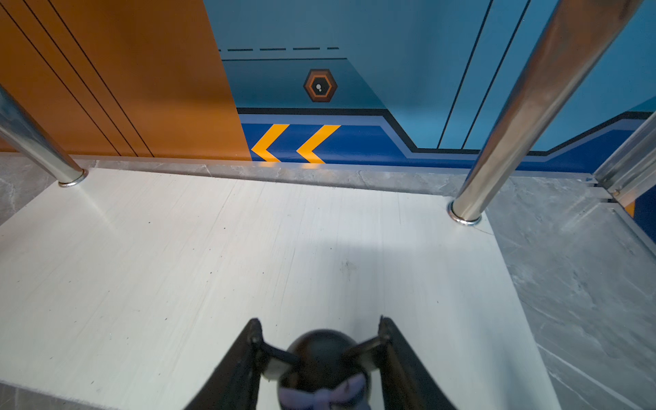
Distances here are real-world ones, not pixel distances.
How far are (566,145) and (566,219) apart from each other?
0.13 meters

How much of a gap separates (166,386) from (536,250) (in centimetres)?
37.7

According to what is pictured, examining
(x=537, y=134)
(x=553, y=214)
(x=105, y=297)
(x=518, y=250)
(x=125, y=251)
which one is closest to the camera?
(x=537, y=134)

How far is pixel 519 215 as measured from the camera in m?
0.30

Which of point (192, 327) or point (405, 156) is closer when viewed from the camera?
point (192, 327)

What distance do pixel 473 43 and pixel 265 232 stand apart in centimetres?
31.3

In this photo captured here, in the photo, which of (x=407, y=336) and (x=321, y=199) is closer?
(x=407, y=336)

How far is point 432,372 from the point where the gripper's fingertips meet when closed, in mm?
106

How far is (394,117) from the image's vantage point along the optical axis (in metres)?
0.34

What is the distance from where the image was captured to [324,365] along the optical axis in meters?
0.08

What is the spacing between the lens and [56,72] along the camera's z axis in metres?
0.35

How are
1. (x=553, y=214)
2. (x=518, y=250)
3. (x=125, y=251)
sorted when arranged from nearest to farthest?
1. (x=125, y=251)
2. (x=518, y=250)
3. (x=553, y=214)

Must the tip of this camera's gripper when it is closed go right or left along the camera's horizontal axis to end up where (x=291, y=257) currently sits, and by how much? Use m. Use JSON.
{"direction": "left", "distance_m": 0.024}

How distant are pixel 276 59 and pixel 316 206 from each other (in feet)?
0.66

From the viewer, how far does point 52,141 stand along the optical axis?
0.865 ft

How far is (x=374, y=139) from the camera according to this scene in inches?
14.75

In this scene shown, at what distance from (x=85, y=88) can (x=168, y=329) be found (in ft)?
1.36

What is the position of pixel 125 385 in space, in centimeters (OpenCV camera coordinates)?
(-12.8, 11.6, 15.1)

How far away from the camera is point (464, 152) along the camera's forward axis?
14.69 inches

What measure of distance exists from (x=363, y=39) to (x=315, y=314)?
0.29 m

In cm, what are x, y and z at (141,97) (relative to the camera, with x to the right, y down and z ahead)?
(-28.6, -15.1, 36.7)

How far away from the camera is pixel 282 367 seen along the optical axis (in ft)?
0.27

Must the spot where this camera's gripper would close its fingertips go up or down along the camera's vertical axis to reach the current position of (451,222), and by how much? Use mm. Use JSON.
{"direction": "up", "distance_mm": 29}

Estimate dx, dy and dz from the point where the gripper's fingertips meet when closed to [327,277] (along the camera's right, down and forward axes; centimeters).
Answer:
(0.7, 1.1, 9.7)

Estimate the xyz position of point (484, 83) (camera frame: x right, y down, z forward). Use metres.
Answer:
(0.215, -0.140, 0.300)

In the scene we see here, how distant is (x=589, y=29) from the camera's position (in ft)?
0.38

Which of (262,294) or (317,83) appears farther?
(317,83)
